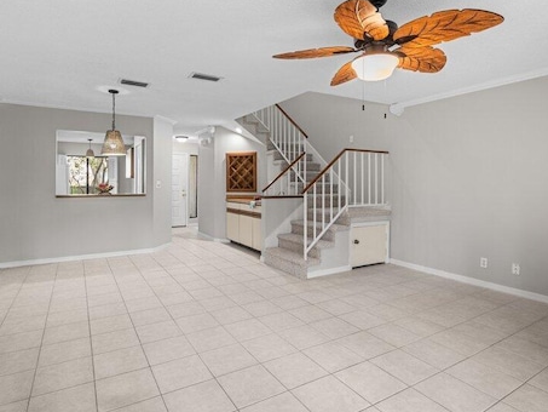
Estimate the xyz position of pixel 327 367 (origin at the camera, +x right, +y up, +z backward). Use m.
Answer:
(0.36, -1.11, -2.38)

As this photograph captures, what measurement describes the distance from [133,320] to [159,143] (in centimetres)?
375

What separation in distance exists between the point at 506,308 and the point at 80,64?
509 centimetres

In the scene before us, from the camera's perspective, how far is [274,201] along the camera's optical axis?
5.33 m

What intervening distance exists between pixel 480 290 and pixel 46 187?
6304 millimetres

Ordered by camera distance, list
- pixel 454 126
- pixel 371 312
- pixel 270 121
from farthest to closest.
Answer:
pixel 270 121
pixel 454 126
pixel 371 312

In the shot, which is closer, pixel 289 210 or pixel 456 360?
pixel 456 360

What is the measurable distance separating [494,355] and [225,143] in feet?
19.3

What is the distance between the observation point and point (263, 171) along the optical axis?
705 centimetres

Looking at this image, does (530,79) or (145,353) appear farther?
(530,79)

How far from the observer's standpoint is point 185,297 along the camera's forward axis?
12.3ft

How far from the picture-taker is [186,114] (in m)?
5.80

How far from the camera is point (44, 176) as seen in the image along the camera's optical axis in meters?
5.02

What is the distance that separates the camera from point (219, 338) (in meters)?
2.78

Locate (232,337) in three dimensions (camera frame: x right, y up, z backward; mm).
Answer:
(-353, -1085, -2803)

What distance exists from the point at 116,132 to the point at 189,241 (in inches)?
129

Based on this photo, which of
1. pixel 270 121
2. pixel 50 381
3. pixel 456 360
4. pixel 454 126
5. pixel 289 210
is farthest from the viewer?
pixel 270 121

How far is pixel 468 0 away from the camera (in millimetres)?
2156

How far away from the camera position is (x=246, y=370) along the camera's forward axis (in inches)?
91.6

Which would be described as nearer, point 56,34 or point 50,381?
point 50,381

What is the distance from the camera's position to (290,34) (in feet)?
8.60

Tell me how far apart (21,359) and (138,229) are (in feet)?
11.7

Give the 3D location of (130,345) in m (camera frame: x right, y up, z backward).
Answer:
(-1.15, -1.10, -2.64)
